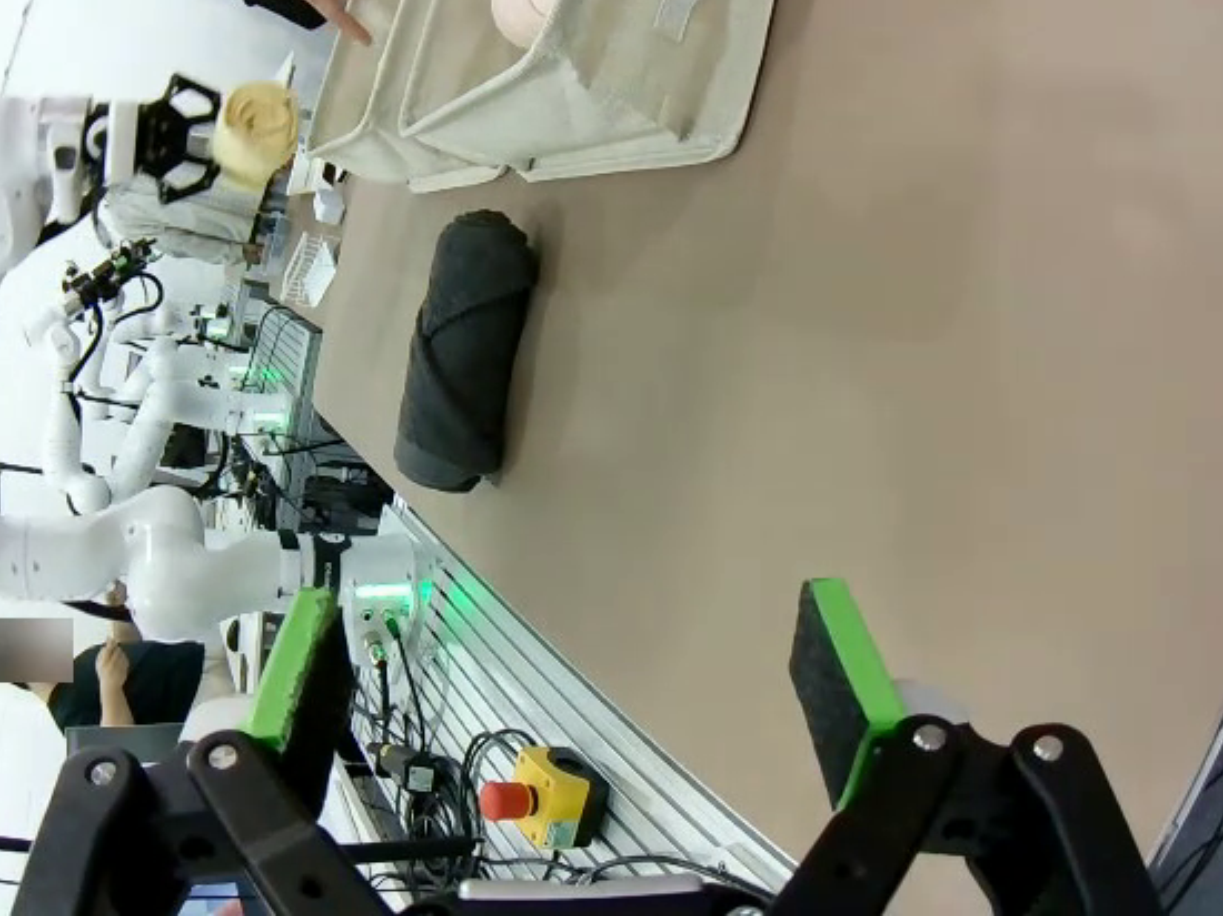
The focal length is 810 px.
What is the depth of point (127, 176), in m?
0.622
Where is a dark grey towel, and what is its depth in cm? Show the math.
Location: (485, 265)
Edges: (440, 490), (493, 212)
Apparent size = sqrt((493 - 440)^2 + (490 - 212)^2) = 283 px
True size ≈ 21.0 cm
Depth = focal length * true size / apparent size = 810 * 21.0 / 283 = 60.1 cm
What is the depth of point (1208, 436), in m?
0.208
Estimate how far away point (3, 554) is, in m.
0.760
